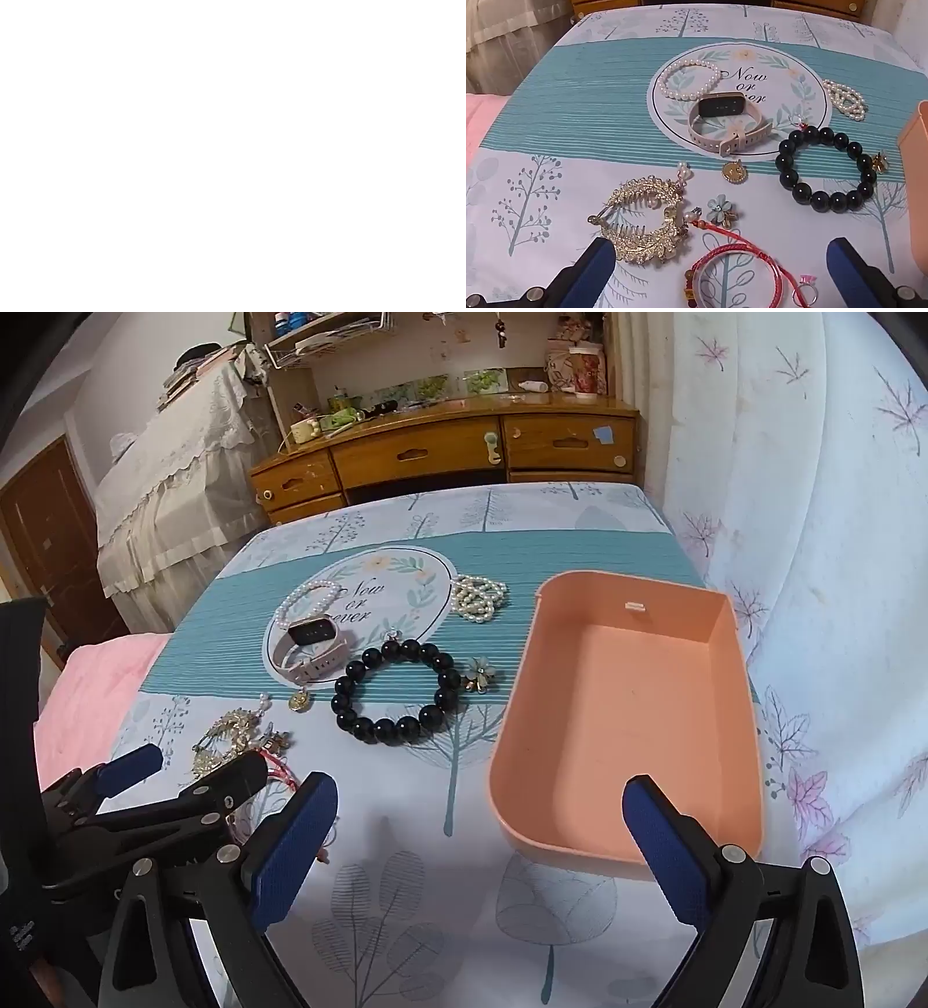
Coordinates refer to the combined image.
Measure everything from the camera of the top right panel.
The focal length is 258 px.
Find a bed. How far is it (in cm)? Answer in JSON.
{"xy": [532, 107], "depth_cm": 26.0}
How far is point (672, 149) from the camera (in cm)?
22.2
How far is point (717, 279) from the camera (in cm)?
15.9
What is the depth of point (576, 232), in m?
0.173
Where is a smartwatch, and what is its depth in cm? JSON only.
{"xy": [726, 124], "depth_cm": 24.1}
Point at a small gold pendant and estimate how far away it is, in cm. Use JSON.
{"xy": [735, 172], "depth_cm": 20.5}
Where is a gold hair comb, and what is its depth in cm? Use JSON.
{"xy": [640, 221], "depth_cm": 18.2}
